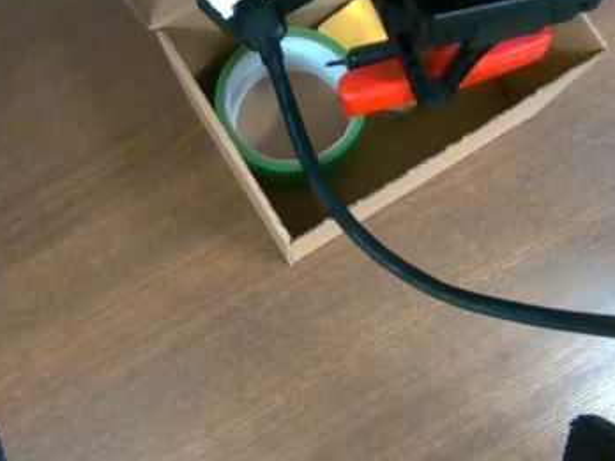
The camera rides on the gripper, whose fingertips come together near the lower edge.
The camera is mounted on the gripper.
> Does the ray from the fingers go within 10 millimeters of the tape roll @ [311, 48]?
Nope.
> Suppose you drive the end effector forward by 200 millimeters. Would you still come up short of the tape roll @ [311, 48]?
Yep.
